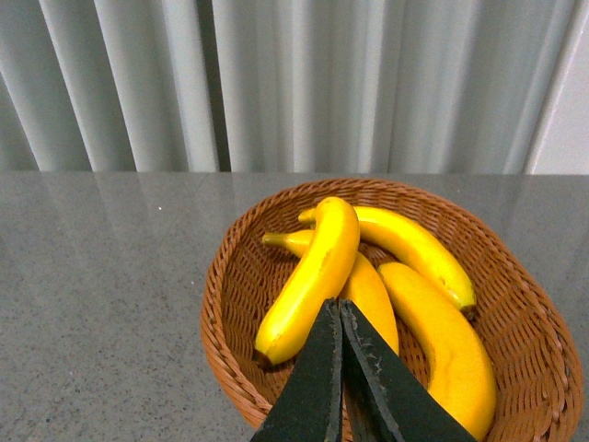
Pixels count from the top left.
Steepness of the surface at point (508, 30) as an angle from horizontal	89°
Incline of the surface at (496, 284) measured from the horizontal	66°
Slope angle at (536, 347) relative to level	67°
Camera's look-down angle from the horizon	31°
